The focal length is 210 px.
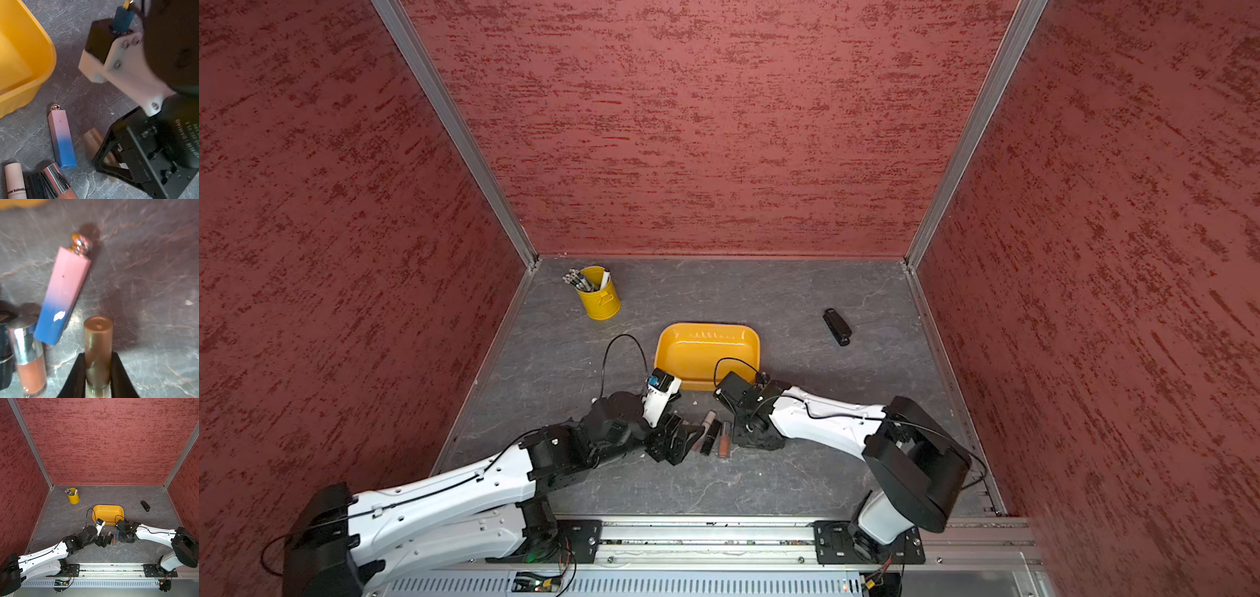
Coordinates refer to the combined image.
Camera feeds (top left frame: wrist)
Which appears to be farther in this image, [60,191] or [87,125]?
[87,125]

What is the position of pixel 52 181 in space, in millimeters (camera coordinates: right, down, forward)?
(-51, 83, 214)

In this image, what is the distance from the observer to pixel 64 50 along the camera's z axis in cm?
35.7

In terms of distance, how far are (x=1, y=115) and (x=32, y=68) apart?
0.083m

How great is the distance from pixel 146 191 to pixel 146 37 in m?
0.115

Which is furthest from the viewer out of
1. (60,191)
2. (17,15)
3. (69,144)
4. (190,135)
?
(17,15)

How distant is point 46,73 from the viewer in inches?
8.87

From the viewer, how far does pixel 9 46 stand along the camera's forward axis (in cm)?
29.8

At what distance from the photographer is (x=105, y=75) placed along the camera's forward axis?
20.0 cm

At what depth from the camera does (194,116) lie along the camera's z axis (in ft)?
0.518

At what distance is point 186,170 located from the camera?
0.597 feet

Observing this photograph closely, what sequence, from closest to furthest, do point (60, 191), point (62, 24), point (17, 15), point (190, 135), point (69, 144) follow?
point (190, 135) < point (60, 191) < point (69, 144) < point (17, 15) < point (62, 24)

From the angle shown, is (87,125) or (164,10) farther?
(87,125)

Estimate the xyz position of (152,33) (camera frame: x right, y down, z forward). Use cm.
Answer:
(2.1, -2.6, 10.6)

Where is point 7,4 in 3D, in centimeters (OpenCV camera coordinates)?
(-12.3, -11.7, 27.2)

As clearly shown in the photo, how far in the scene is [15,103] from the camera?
0.225m

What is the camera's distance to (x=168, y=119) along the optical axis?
17.2 cm

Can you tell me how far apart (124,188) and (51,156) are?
4.09 inches

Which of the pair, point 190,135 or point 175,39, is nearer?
point 175,39

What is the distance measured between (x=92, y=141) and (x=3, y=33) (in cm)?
19.6

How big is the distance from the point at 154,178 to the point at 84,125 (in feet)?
0.490

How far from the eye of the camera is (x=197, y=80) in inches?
3.24
